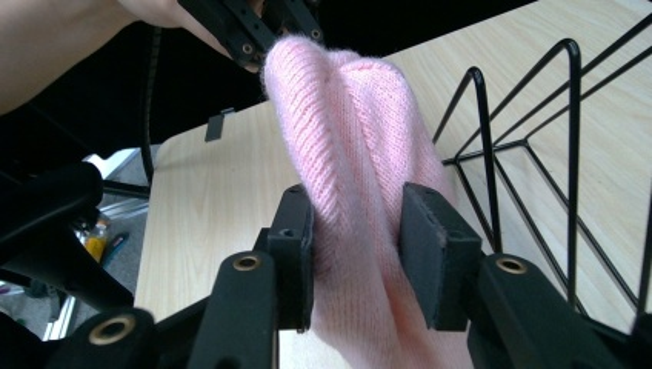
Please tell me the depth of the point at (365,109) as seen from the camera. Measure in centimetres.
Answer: It's 13 centimetres away.
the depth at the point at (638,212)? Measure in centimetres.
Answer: The camera is 24 centimetres from the point at (638,212).
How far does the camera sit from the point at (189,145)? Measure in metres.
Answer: Roughly 0.43 metres from the viewpoint.
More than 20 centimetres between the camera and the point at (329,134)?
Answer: No
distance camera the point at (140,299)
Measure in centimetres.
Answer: The point at (140,299) sits about 32 centimetres away.
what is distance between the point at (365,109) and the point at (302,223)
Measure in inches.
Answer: My estimate is 3 inches.
